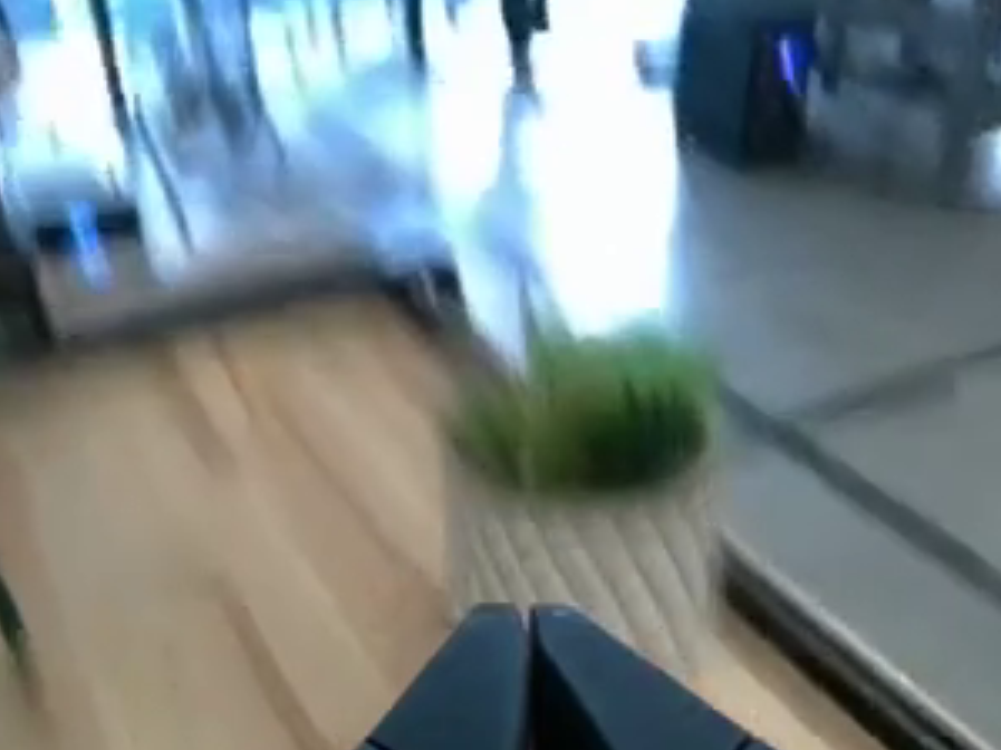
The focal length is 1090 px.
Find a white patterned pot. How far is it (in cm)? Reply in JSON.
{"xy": [614, 554], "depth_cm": 46.2}
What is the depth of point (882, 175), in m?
3.486
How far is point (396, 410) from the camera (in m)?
0.760
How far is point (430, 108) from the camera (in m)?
4.182
